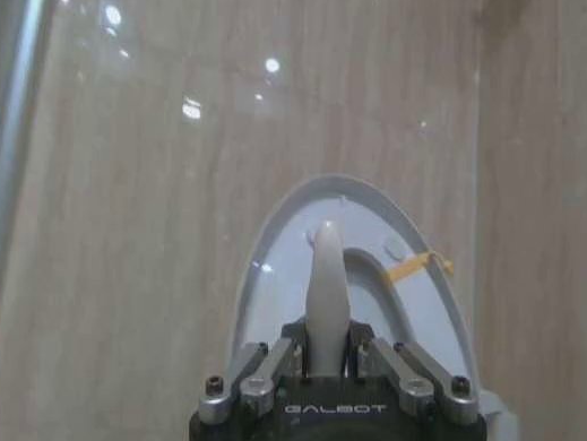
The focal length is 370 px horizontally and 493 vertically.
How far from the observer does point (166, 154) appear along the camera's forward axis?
0.816 meters

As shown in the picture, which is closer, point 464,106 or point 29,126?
point 29,126

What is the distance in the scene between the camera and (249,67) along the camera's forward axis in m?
0.901

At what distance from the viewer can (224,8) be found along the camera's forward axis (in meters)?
0.910

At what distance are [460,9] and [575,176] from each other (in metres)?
0.574

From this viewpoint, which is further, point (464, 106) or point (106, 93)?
point (464, 106)

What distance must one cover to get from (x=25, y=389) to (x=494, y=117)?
1193 millimetres

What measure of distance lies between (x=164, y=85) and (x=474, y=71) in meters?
0.890

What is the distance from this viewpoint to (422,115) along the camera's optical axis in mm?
1014

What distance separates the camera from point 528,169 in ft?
2.912

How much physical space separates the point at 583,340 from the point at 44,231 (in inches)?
41.42

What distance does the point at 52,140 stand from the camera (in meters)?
0.758

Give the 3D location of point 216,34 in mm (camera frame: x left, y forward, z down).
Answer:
(185, 894, -334)

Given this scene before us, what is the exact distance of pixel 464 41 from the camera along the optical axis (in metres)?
1.116

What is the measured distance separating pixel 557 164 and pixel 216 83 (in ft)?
2.614

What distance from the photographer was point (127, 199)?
0.777m

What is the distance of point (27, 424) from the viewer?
66.6cm

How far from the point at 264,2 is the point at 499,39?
693 millimetres

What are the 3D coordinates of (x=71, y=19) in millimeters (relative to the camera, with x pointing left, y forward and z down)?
(475, 812, -322)

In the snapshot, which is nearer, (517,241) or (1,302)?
(1,302)

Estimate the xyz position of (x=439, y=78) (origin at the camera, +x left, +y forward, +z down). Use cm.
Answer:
(-42.3, 105.8, -31.1)
